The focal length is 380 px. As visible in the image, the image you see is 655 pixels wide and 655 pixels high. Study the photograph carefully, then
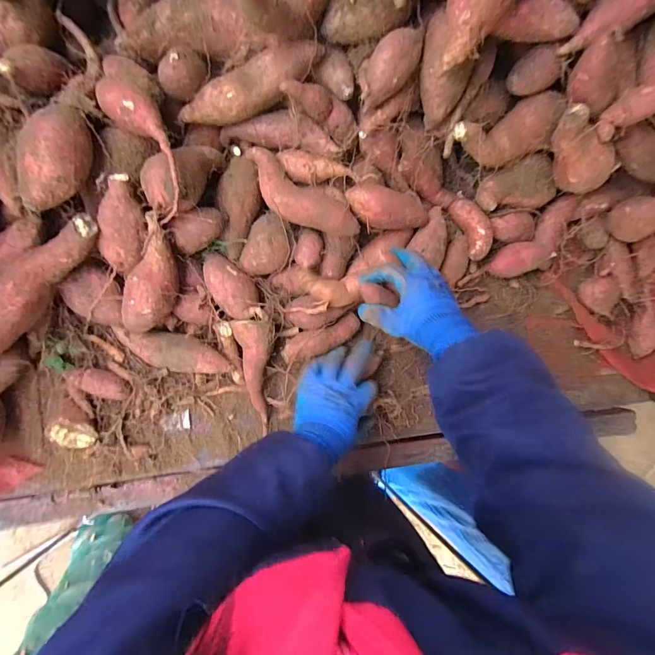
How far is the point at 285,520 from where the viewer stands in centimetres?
34.4

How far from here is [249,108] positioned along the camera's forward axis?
18.22 inches

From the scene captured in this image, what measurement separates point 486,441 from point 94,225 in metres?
0.468

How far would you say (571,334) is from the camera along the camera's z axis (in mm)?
622

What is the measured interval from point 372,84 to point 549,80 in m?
0.235

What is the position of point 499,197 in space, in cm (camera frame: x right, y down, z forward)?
(24.7, -18.7, 54.1)

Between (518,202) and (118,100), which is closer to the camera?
(118,100)

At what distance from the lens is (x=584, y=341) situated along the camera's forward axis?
2.047 ft

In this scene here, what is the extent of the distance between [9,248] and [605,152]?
2.414ft

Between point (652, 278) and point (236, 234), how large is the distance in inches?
26.85

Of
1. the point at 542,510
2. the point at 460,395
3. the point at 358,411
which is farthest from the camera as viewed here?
the point at 358,411

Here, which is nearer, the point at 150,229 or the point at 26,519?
the point at 150,229

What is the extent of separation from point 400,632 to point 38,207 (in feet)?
1.552

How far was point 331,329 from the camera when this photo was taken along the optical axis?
0.529m

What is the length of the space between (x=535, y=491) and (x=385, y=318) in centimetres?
23.2

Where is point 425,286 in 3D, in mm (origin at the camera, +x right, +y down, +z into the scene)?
(116, -49, 444)

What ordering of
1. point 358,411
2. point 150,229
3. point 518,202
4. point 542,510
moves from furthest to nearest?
1. point 518,202
2. point 358,411
3. point 150,229
4. point 542,510

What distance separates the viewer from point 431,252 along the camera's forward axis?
53.5cm

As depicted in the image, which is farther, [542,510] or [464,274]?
[464,274]

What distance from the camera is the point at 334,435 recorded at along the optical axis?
18.08 inches

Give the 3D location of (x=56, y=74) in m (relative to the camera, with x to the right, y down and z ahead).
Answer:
(-0.291, -0.272, 0.405)

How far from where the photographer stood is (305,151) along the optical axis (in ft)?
1.604

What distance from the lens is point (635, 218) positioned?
54.2cm
